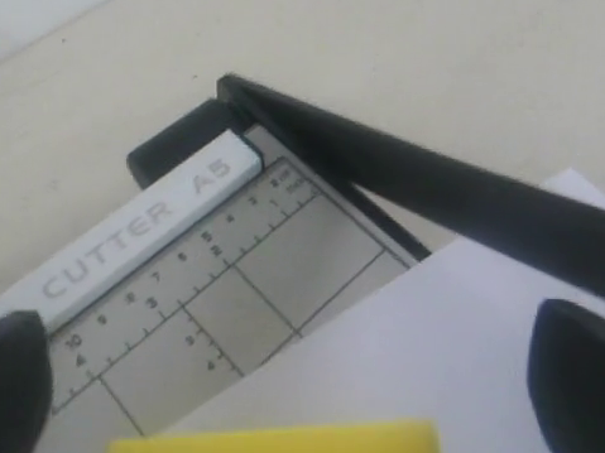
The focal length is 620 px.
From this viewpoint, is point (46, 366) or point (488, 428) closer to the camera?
point (46, 366)

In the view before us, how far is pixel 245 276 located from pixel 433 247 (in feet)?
0.20

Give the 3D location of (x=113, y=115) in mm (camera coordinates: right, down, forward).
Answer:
(-85, -50, 278)

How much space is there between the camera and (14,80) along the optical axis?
0.29 metres

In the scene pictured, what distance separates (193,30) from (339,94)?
0.08 metres

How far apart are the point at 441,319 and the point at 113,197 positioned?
142 mm

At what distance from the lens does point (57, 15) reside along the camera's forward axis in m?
0.31

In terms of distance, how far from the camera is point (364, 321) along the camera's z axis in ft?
0.63

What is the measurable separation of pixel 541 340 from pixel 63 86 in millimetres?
245

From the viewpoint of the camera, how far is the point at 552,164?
0.845 ft

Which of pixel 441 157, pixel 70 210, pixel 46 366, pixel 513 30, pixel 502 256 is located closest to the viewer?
pixel 46 366

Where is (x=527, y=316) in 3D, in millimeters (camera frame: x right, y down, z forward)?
(69, 28, 195)

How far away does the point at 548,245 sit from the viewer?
5.95 inches

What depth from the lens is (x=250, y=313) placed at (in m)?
0.19

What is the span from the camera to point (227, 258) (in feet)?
0.66

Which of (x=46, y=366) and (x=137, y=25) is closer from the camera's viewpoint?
(x=46, y=366)

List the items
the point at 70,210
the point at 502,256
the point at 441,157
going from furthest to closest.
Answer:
1. the point at 70,210
2. the point at 502,256
3. the point at 441,157

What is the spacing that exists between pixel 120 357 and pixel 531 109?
0.652 ft

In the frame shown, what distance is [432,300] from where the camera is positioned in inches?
7.70

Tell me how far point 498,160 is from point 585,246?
12.1 cm

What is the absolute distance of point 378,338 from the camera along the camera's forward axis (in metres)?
0.19

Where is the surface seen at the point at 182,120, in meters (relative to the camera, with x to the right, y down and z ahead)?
(-0.044, -0.039, 0.229)

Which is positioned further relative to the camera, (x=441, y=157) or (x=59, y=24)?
(x=59, y=24)
